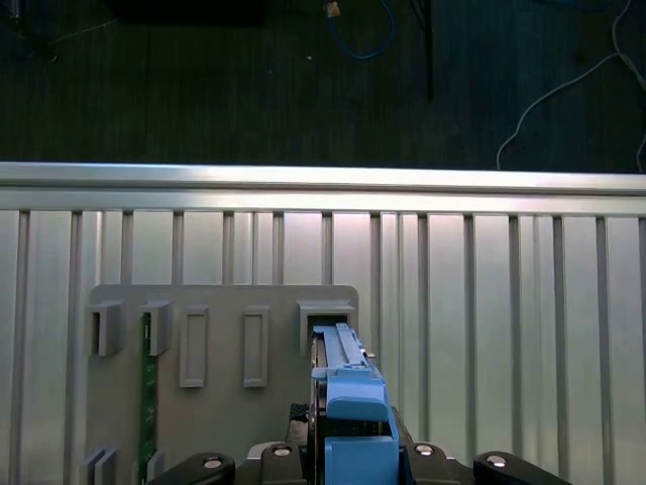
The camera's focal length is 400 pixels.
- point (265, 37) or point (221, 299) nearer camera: point (221, 299)
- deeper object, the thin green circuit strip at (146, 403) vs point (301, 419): the thin green circuit strip at (146, 403)
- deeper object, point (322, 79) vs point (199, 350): point (322, 79)
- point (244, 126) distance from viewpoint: 45.0 inches
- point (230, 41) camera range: 45.6 inches
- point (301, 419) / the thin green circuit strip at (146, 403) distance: 7.7 inches
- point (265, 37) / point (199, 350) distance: 43.7 inches
